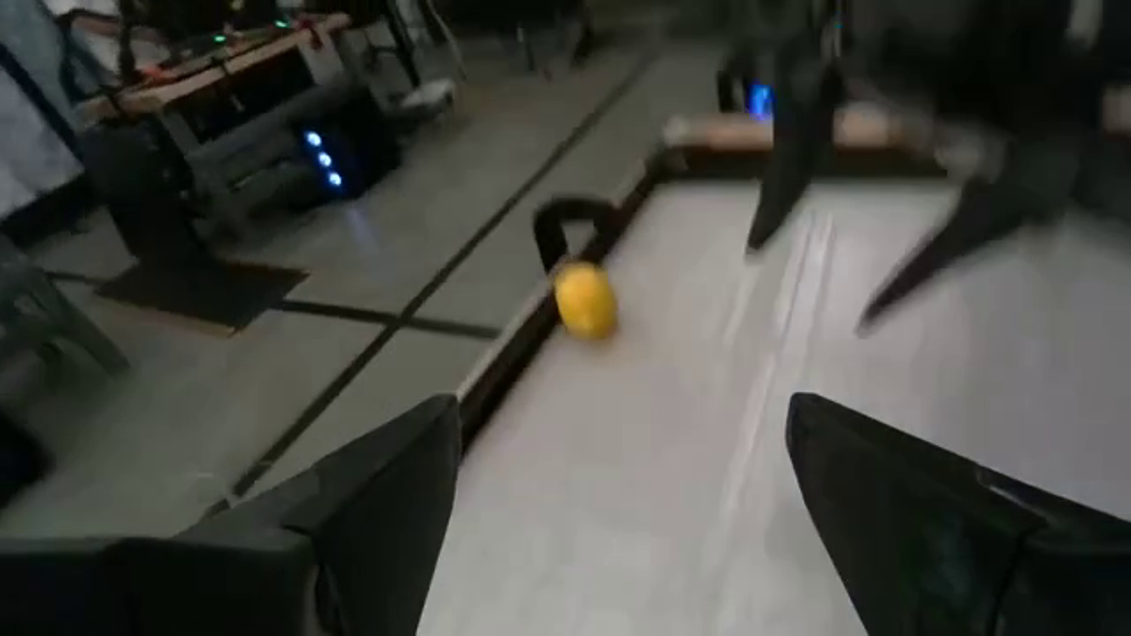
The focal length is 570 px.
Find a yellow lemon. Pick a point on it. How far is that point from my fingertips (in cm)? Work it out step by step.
Where the fingertips would meet: pixel (624, 423), depth ≈ 11.0 cm
Yellow lemon: pixel (584, 290), depth ≈ 46.6 cm
Ahead = object depth - fingertip depth = 46.6 - 11.0 = 35.6 cm
Right of the fingertips ≈ 0.0 cm
Down from the fingertips ≈ -4.6 cm
Distance = sqrt(ahead^2 + right^2 + down^2) = sqrt(35.6^2 + 0.0^2 + (-4.6)^2) = 35.9 cm
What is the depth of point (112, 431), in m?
2.134
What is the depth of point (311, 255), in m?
2.926
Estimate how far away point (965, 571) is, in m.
0.064
